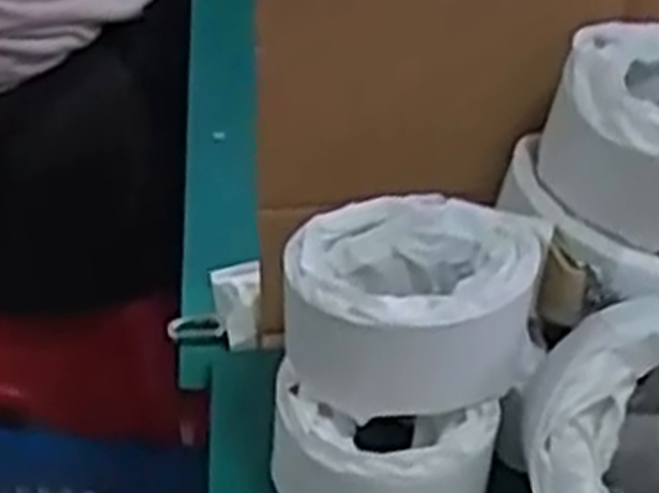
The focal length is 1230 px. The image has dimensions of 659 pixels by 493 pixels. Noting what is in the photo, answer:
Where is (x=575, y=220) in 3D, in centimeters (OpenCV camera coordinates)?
(9.8, -1.1, 49.6)

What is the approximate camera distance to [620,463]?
1.632 feet

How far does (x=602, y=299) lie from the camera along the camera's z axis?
496 mm

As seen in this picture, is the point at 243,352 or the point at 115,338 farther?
the point at 115,338

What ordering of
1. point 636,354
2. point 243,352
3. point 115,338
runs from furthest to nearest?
point 115,338 → point 243,352 → point 636,354

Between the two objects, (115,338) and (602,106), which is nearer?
(602,106)

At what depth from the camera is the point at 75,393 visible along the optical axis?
1028 millimetres

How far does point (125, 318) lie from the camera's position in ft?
3.237

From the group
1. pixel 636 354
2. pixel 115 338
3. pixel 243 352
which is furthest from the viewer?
pixel 115 338

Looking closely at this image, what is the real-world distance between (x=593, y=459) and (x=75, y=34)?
1.801 feet

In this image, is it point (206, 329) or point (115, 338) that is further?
point (115, 338)

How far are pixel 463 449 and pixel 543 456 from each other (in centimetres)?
2.9

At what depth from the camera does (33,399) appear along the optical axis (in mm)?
1037

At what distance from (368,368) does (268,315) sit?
0.125 m

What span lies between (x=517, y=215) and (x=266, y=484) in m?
0.151

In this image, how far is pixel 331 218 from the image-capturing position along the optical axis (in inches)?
19.48

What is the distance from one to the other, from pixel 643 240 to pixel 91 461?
62.2 cm

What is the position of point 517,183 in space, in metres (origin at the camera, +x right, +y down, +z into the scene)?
(0.077, -0.026, 0.513)

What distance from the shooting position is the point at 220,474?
0.525 meters

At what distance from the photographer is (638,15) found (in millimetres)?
550

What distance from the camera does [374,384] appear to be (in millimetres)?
460

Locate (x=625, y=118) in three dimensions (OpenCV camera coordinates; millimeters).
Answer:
(111, -48, 468)

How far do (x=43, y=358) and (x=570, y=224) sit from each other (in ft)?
2.060
